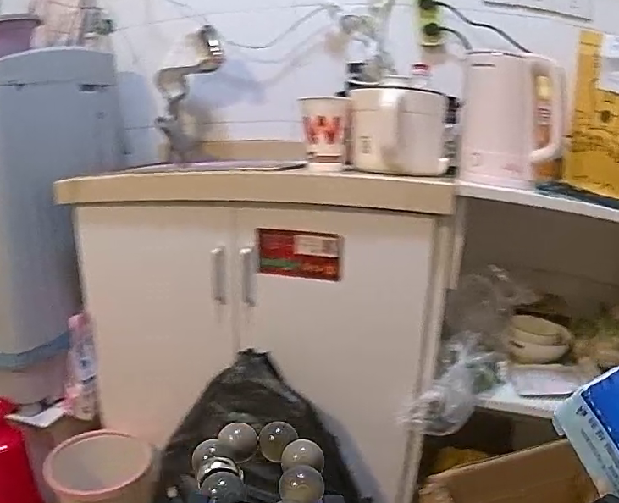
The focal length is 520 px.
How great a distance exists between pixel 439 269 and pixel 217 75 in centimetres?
78.2

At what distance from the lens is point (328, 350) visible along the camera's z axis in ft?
2.912

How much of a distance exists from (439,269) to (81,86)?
875mm

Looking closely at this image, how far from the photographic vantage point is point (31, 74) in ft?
3.070

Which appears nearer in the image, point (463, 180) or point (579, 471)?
point (579, 471)

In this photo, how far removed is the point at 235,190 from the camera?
857 mm

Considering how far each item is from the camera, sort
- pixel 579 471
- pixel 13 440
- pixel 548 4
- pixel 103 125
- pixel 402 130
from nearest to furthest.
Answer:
1. pixel 579 471
2. pixel 402 130
3. pixel 13 440
4. pixel 548 4
5. pixel 103 125

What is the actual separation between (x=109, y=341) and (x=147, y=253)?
0.223 metres

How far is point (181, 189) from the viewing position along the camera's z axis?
88.4 cm

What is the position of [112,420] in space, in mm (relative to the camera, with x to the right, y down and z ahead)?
(-443, 366, 1066)

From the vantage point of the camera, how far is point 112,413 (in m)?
1.061

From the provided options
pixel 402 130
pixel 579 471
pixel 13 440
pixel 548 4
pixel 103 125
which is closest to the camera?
pixel 579 471

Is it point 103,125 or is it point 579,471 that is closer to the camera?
point 579,471

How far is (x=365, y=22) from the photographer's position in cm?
108.6

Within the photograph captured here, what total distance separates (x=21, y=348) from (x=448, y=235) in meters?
0.865

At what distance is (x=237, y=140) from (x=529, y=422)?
1.001 metres

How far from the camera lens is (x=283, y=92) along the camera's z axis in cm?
123.5

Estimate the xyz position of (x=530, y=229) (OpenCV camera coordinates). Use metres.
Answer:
(0.505, -0.071, 1.133)

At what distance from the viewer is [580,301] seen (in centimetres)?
111.6

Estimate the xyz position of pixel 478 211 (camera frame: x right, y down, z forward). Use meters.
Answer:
(0.383, -0.105, 1.159)

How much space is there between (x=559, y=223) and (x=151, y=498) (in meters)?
1.076

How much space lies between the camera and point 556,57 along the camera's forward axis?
1041mm

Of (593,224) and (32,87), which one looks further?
(593,224)
